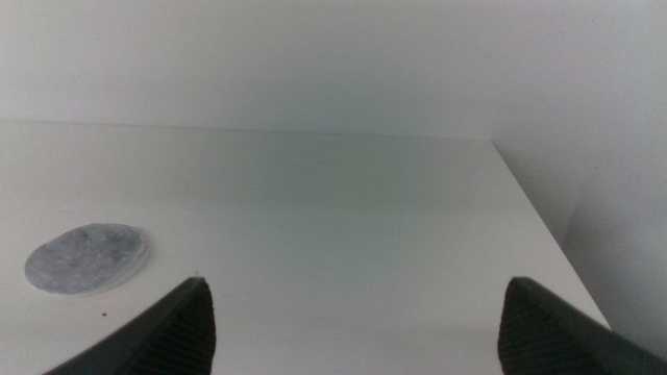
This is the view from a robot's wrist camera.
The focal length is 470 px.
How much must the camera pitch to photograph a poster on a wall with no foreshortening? 28 deg
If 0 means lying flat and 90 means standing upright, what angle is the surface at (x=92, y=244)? 2 deg
